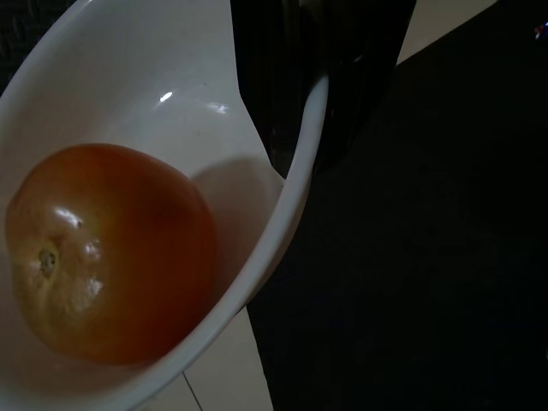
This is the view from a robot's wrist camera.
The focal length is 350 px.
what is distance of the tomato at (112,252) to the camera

3.6 inches.

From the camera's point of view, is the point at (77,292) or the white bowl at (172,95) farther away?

The white bowl at (172,95).

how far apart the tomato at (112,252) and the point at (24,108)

4.2 inches.

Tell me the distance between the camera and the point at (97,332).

3.6 inches.

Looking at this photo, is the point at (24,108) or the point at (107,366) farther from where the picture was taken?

The point at (24,108).

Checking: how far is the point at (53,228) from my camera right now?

3.7 inches.

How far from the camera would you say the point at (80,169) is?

3.8 inches.

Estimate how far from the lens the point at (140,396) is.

3.1 inches.

